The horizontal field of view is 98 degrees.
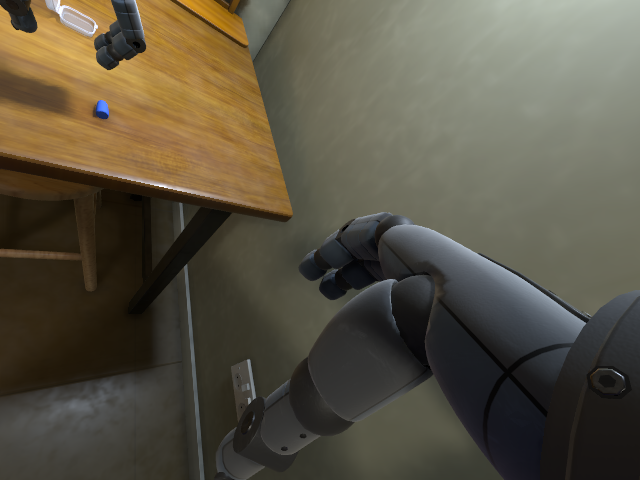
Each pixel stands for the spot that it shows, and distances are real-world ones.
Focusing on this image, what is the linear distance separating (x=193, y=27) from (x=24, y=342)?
87.2 cm

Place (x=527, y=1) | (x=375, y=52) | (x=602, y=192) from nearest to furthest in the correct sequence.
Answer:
(x=602, y=192) < (x=527, y=1) < (x=375, y=52)

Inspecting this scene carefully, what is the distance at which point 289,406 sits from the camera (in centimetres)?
8.5

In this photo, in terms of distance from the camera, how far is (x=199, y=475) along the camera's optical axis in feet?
2.522

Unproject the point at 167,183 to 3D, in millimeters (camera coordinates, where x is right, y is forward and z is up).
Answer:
(-191, 352, 71)

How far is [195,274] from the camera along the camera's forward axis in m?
0.967

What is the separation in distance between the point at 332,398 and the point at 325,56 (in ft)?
2.235

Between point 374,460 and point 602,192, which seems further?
point 374,460

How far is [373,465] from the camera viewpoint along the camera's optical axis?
1.373 ft

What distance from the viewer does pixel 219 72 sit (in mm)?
550

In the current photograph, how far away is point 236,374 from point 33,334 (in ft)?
1.827

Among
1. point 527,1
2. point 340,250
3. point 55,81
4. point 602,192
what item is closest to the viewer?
point 340,250

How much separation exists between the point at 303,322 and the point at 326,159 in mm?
329

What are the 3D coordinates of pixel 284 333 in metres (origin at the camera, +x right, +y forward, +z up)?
(-0.076, 0.597, -0.199)

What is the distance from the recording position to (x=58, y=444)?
680 mm

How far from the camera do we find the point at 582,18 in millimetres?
302

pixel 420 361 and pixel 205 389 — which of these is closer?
pixel 420 361

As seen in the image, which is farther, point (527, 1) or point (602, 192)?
point (527, 1)

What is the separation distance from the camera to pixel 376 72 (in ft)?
1.625

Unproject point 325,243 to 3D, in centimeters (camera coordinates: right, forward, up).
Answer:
(0.3, 16.5, -0.2)

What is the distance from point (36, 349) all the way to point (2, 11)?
0.782m

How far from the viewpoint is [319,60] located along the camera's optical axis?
0.612 m

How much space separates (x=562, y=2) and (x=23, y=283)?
124.5 cm
